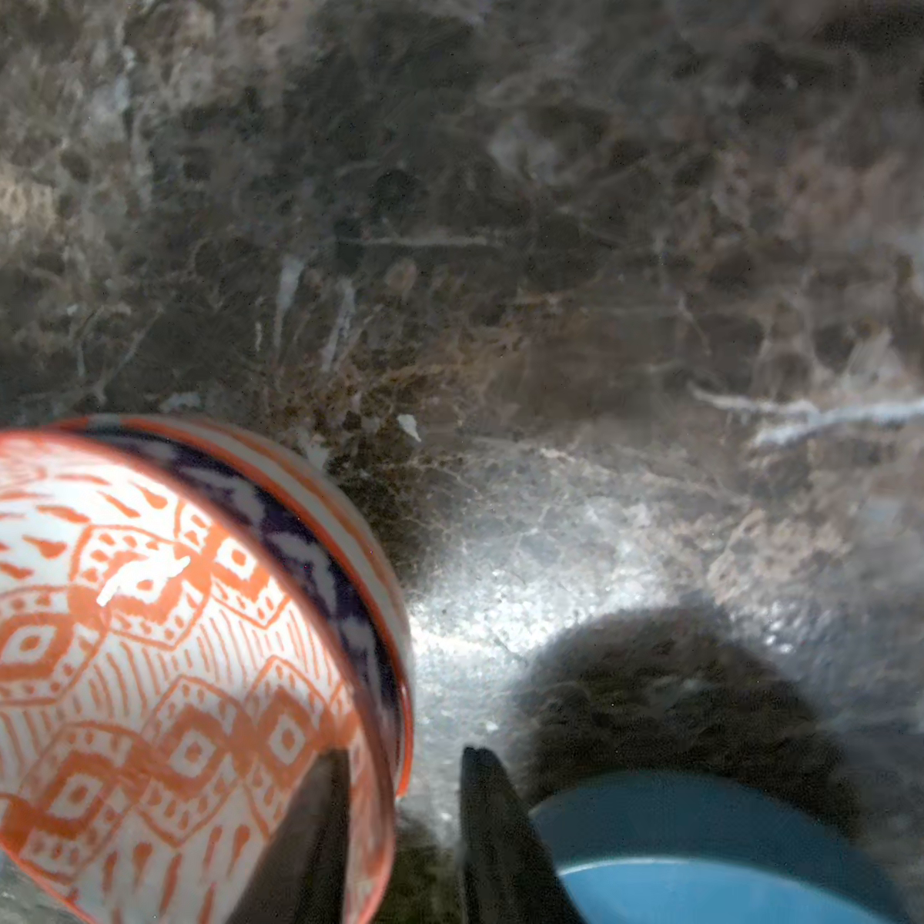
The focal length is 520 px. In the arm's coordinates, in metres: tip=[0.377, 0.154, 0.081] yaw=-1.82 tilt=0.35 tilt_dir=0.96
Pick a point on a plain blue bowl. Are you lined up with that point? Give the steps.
Plain blue bowl: pixel (669, 848)
Spot straight below the gripper: (400, 770)
Gap right in the image ≈ 0.053 m
Gap up in the image ≈ -0.032 m
Image right, in the arm's axes = (cos(yaw), sin(yaw)) = (cos(-1.82), sin(-1.82)) = (-0.247, -0.969)
Image up, in the arm's axes = (-sin(yaw), cos(yaw)) = (0.969, -0.247)
Move = gap right × image right + gap up × image up = 0.053 × (-0.247, -0.969) + (-0.032) × (0.969, -0.247) = (-0.044, -0.043) m
New position = tip + move = (0.377, 0.154) + (-0.044, -0.043) = (0.333, 0.111) m
Distance to move = √((-0.044)² + (-0.043)²) = 0.062 m
Lined up (within 0.02 m)? 0.062 ≥ 0.02, so no
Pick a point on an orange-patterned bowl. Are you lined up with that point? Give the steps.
Orange-patterned bowl: pixel (58, 582)
Spot straight below the gripper: (400, 770)
Gap right in the image ≈ -0.081 m
Gap up in the image ≈ 0.019 m
Image right, in the arm's axes = (cos(yaw), sin(yaw)) = (cos(-1.82), sin(-1.82)) = (-0.247, -0.969)
Image up, in the arm's axes = (-sin(yaw), cos(yaw)) = (0.969, -0.247)
Move = gap right × image right + gap up × image up = -0.081 × (-0.247, -0.969) + 0.019 × (0.969, -0.247) = (0.038, 0.074) m
New position = tip + move = (0.377, 0.154) + (0.038, 0.074) = (0.415, 0.228) m
Distance to move = √(0.038² + 0.074²) = 0.083 m
Lined up (within 0.02 m)? 0.083 ≥ 0.02, so no
